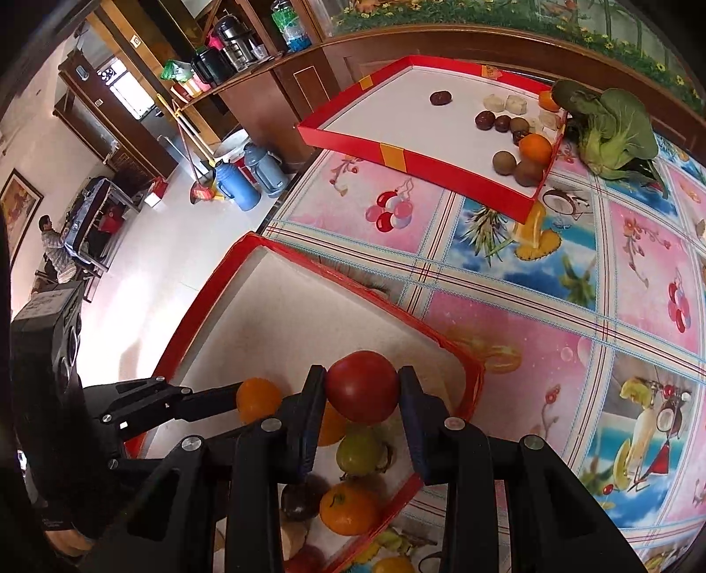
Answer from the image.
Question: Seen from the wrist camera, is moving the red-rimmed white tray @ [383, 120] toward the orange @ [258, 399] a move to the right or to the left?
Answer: left

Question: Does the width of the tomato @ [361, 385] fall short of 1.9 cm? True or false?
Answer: false

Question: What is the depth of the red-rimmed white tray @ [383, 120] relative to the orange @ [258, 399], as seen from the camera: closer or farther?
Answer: farther

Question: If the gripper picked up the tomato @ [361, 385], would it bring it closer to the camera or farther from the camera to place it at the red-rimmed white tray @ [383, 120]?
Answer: farther

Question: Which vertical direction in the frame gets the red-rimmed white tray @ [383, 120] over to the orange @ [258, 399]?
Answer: down

